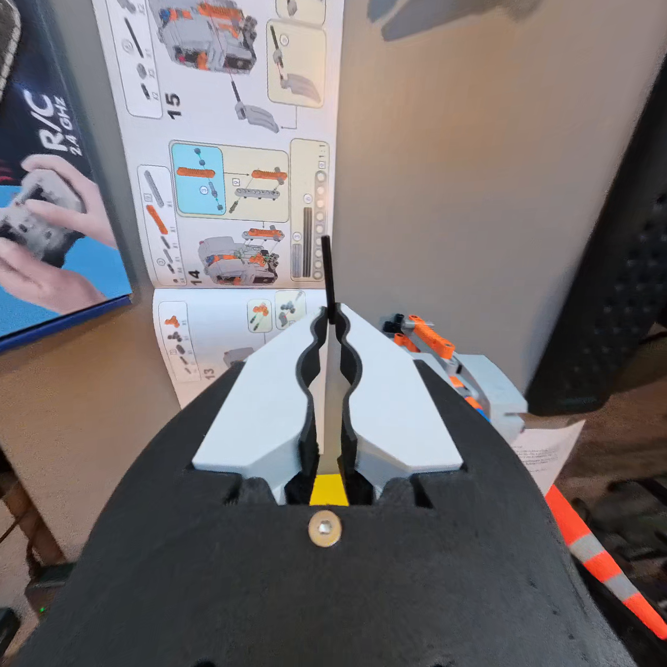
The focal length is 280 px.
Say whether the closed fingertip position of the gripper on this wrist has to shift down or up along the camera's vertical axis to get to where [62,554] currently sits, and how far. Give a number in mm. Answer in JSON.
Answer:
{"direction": "down", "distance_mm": 244}

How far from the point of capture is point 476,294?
9.86 inches

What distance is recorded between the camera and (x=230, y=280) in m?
0.201

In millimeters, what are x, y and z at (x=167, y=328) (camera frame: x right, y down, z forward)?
(-116, -4, 196)

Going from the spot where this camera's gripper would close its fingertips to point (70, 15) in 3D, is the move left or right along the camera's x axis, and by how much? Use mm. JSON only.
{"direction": "left", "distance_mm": 131}

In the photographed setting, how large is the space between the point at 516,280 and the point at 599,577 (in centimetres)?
149.6

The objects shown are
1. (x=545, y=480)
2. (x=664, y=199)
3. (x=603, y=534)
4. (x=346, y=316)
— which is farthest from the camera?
(x=603, y=534)

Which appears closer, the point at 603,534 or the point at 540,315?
the point at 540,315

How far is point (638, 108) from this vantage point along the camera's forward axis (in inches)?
8.16

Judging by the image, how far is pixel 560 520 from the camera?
3.629 ft

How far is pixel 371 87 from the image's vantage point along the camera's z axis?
0.174m

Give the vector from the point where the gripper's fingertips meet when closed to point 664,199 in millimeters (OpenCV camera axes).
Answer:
(260, -91, 67)

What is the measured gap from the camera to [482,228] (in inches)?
8.87

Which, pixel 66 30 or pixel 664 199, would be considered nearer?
pixel 66 30

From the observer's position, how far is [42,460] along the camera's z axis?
24.0 cm

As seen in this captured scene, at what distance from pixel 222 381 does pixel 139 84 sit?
0.181m

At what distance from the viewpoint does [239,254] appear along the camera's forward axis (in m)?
0.194

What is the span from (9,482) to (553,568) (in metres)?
0.394

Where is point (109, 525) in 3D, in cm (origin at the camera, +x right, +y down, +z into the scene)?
(-4.4, 3.7, 5.5)

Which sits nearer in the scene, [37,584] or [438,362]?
[438,362]

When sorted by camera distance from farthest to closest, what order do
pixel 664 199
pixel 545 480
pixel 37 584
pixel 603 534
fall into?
pixel 603 534, pixel 545 480, pixel 37 584, pixel 664 199

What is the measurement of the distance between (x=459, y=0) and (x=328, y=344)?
233 mm

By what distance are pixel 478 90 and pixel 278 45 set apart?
13.0cm

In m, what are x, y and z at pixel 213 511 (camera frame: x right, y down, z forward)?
(-0.023, 0.034, 0.053)

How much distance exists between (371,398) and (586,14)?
28.4cm

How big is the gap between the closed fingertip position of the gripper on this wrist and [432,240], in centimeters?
12.1

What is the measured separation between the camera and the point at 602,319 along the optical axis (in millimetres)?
259
